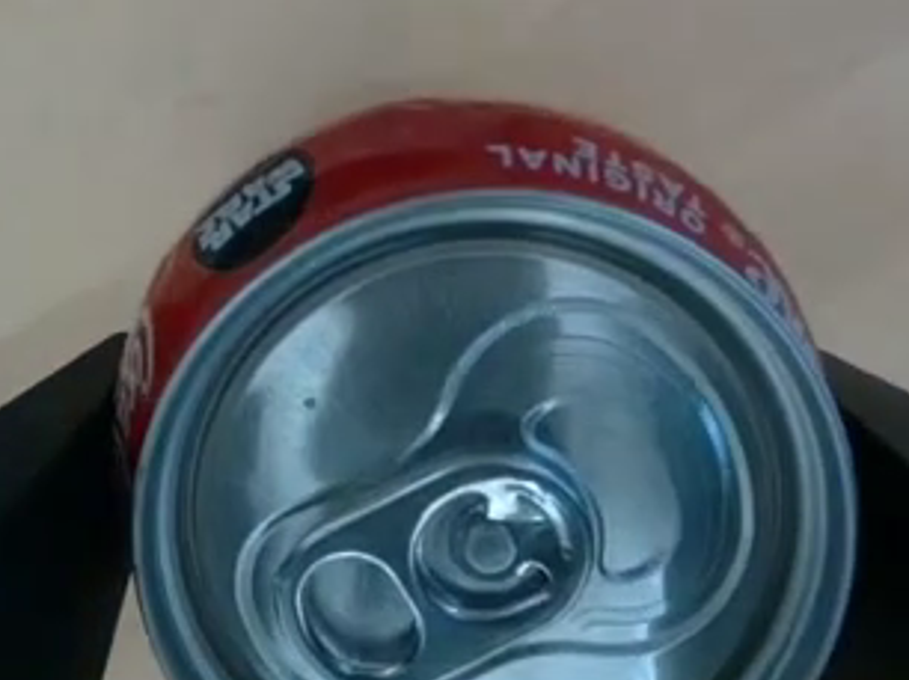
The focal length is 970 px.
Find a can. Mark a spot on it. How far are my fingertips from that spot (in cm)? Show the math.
Where the fingertips would meet: pixel (412, 374), depth: about 11.0 cm
Can: pixel (482, 432), depth: about 7.7 cm
Forward = object depth - fingertip depth = 7.7 - 11.0 = -3.3 cm
Right of the fingertips: about 0.3 cm
Down from the fingertips: about -0.1 cm
Straight-line distance = sqrt(forward^2 + right^2 + down^2) = sqrt((-3.3)^2 + 0.3^2 + (-0.1)^2) = 3.3 cm
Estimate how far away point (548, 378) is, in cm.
7.7
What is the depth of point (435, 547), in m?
0.08
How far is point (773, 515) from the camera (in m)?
0.08
